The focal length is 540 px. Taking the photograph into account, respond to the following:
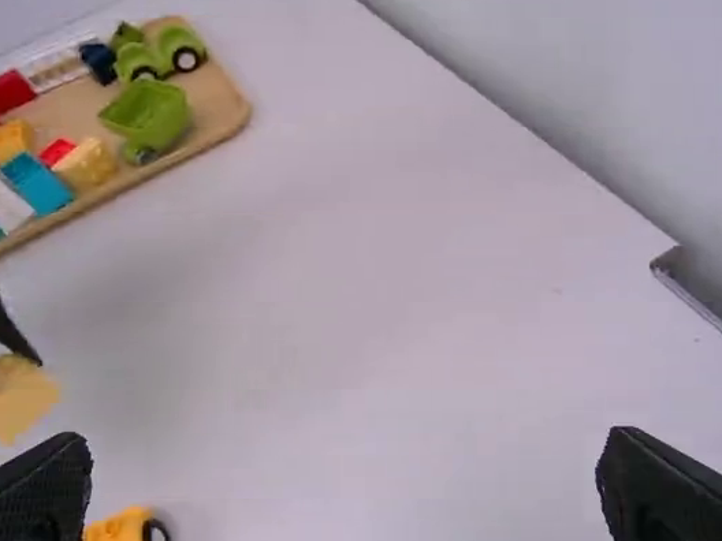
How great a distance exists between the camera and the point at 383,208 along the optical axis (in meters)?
0.42

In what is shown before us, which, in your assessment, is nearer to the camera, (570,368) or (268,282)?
(570,368)

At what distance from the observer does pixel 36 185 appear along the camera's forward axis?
46.6cm

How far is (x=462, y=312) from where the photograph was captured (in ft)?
1.18

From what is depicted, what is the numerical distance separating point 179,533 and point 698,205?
38.7cm

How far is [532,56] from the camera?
43.2 centimetres

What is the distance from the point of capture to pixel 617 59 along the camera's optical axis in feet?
1.18

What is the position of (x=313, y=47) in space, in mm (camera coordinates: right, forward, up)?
(-51, 572, 240)

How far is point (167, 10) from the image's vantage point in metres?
0.69

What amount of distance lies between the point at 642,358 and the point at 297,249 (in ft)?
0.80

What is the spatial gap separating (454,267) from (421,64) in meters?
0.24

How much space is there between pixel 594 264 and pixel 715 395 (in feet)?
0.34

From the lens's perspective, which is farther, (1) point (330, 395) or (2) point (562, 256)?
(2) point (562, 256)

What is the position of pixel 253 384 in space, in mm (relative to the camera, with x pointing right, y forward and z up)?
(-71, 355, -76)

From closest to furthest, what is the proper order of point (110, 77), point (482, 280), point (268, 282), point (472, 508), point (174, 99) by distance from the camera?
point (472, 508) < point (482, 280) < point (268, 282) < point (174, 99) < point (110, 77)

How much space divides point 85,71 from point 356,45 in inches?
12.75

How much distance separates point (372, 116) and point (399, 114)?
0.082ft

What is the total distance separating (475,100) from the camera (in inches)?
18.90

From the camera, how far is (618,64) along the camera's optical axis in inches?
14.22

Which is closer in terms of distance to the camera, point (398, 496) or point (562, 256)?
point (398, 496)

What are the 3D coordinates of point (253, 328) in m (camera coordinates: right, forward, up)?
(-0.076, 0.379, -0.041)

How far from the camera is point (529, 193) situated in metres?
0.41

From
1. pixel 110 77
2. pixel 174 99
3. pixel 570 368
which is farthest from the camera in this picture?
pixel 110 77
